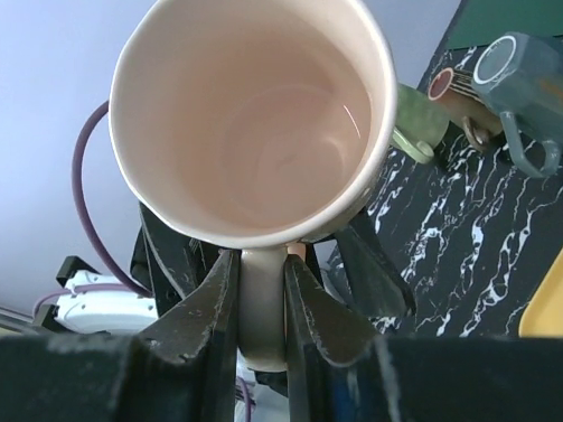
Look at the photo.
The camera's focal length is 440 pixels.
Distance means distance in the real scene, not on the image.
Pixel <555, 381> lies at a distance from pixel <394, 327> of about 22 in.
Out of pixel <478, 91> and pixel <555, 381>, closest to the camera is pixel <555, 381>.
Pixel <394, 327> appears at a camera distance of 22 in.
The estimated depth of pixel <116, 13> from the camera is 27 in.
